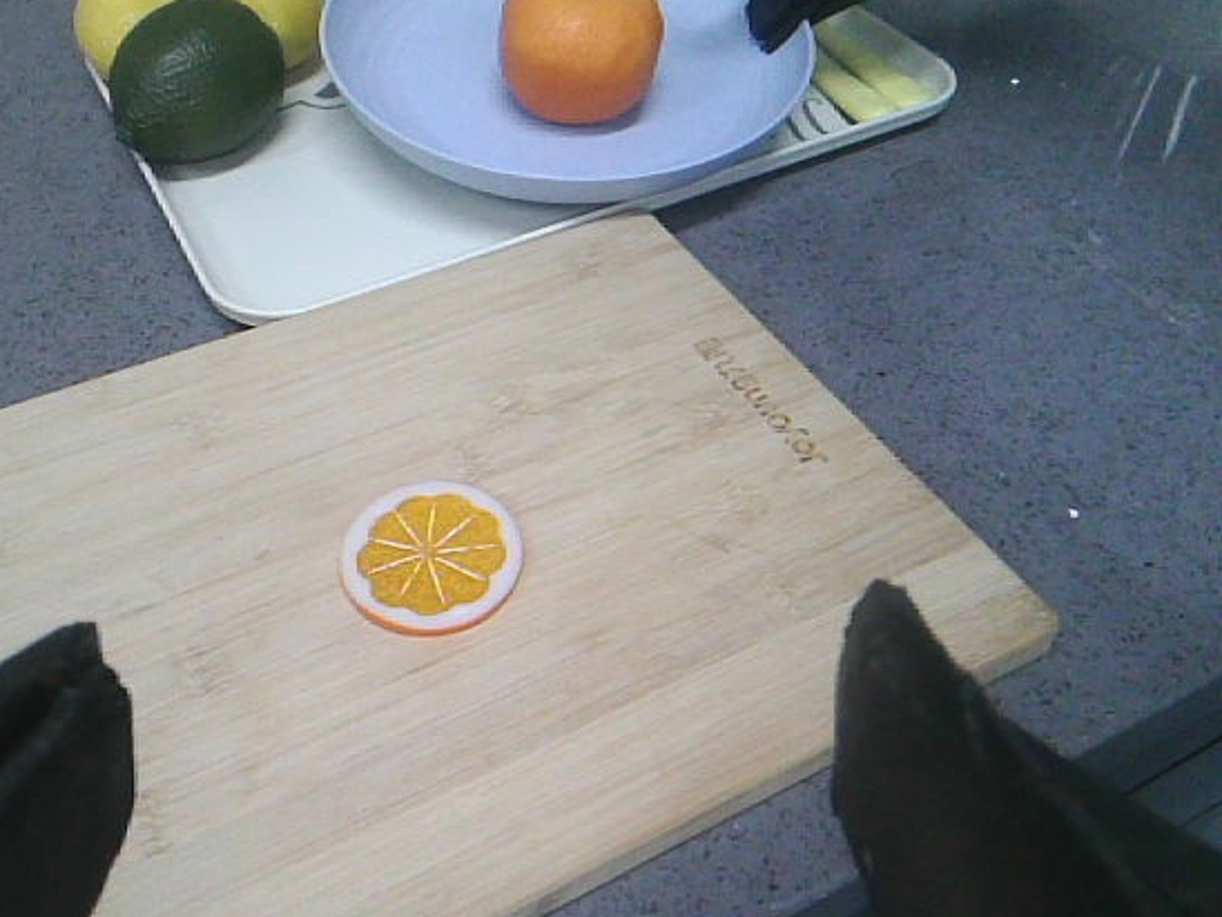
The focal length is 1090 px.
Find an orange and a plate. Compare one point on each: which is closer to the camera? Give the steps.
Orange: pixel (580, 47), depth: about 48.5 cm
Plate: pixel (411, 52), depth: about 58.1 cm
Depths: 48.5 < 58.1
Answer: orange
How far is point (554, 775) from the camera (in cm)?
29.8
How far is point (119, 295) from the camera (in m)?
0.456
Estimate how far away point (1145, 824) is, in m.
0.073
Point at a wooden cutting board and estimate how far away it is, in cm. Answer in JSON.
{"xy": [366, 799], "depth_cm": 29.4}
